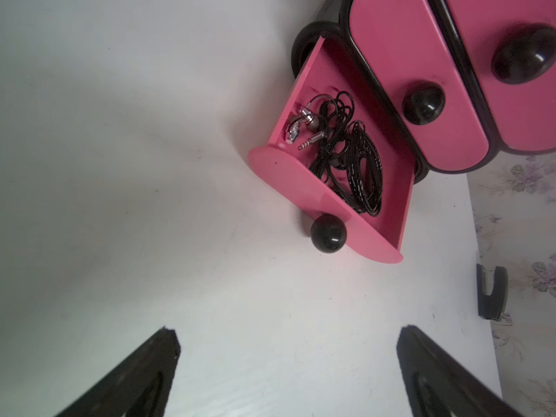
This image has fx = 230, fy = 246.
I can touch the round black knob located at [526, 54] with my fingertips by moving 13.8 centimetres right, 10.1 centimetres up and 9.6 centimetres forward.
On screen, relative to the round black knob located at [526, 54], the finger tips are lower.
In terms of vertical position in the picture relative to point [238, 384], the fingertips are further up.
